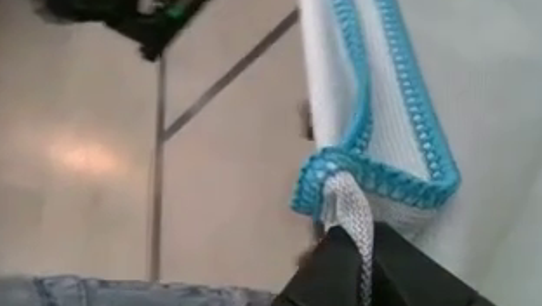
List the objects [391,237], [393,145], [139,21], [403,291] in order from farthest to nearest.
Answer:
1. [139,21]
2. [393,145]
3. [391,237]
4. [403,291]

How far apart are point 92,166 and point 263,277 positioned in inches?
69.68

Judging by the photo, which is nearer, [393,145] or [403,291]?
[403,291]

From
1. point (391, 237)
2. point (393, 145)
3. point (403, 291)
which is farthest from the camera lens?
point (393, 145)

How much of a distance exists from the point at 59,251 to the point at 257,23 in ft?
5.779

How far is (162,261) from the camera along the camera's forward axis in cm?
227.3

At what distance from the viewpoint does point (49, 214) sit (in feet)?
11.371

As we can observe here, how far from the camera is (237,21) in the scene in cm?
245.4

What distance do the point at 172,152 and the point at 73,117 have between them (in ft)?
4.908

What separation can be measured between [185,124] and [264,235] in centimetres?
87.7

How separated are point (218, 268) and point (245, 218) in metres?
0.204

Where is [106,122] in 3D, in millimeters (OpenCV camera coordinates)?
(-927, -173, 3243)

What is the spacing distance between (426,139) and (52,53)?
4.814 meters

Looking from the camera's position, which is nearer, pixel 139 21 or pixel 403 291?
pixel 403 291

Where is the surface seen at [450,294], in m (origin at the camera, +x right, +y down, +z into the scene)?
(0.024, 0.019, 0.073)

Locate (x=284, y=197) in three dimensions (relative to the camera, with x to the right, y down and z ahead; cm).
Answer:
(4.5, 14.1, 179.4)

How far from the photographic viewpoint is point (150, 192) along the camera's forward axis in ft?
8.382

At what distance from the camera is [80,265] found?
2.870 meters

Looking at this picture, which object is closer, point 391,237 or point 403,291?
point 403,291

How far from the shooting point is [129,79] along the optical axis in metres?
3.210

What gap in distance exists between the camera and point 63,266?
9.963ft

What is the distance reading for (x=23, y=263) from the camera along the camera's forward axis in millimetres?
3526

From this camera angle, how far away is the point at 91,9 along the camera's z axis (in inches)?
26.24
